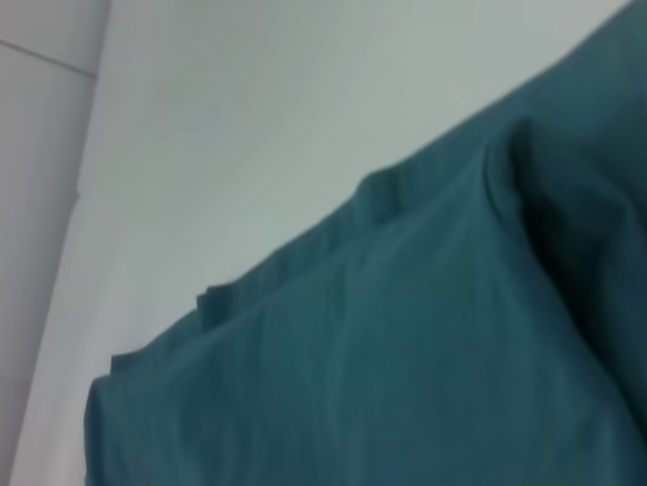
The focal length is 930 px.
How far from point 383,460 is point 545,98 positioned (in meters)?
0.15

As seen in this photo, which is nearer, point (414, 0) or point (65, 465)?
point (414, 0)

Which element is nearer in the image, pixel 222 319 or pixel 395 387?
pixel 395 387

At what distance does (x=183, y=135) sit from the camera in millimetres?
757

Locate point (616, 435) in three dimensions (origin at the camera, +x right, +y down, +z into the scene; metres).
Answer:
(0.081, 0.053, 0.264)

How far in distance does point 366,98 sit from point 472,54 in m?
0.09

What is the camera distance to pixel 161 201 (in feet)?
2.49

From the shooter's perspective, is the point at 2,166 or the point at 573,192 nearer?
the point at 573,192

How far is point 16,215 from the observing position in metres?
1.11

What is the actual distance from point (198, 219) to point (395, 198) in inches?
10.97

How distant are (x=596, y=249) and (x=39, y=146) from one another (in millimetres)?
964

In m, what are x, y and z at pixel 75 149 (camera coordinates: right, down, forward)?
(-0.312, -0.118, 1.172)

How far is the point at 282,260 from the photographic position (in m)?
0.51

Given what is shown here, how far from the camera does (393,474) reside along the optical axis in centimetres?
35.5

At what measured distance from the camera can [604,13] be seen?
1.076 ft

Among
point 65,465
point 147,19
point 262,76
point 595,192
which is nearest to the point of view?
point 595,192

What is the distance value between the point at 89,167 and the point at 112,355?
362mm

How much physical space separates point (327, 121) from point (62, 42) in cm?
79.1

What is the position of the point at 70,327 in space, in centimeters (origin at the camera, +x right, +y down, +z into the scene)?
(-24.9, 8.3, 92.8)

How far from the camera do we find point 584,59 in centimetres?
32.5

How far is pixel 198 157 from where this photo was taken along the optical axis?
0.71m

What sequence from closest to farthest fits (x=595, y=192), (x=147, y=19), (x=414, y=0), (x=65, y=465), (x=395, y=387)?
(x=595, y=192), (x=395, y=387), (x=414, y=0), (x=65, y=465), (x=147, y=19)

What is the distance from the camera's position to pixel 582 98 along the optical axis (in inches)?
12.59
